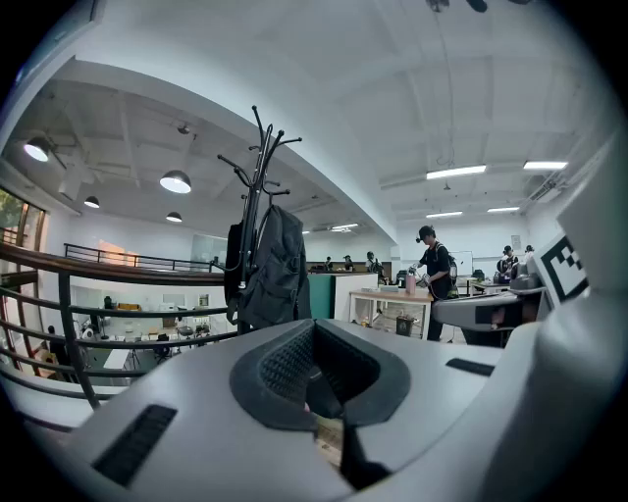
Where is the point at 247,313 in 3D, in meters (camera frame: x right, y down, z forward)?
(-0.181, 0.182, 0.380)

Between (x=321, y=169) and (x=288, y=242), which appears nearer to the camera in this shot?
(x=288, y=242)

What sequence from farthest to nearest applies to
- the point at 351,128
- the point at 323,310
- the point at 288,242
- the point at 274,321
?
1. the point at 351,128
2. the point at 323,310
3. the point at 288,242
4. the point at 274,321

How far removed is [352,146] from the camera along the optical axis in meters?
2.40

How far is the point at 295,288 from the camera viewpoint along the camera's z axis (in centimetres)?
41.6

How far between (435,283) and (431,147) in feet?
8.91

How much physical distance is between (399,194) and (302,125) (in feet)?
12.28

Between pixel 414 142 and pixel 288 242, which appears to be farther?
pixel 414 142

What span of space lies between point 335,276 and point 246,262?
1.24 meters

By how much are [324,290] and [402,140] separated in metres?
3.05

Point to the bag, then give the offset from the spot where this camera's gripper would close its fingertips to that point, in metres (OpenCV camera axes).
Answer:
[273, 270], offset (-0.115, 0.005, 0.288)

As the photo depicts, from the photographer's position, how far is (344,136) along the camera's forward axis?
85.86 inches

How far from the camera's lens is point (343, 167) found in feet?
6.75

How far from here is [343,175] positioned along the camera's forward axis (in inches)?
79.52

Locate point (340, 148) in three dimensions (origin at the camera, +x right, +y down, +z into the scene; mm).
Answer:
(431, -1553, 2008)

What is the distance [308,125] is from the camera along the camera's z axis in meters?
1.44

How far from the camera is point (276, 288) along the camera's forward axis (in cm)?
38.0

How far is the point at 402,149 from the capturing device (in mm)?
2403
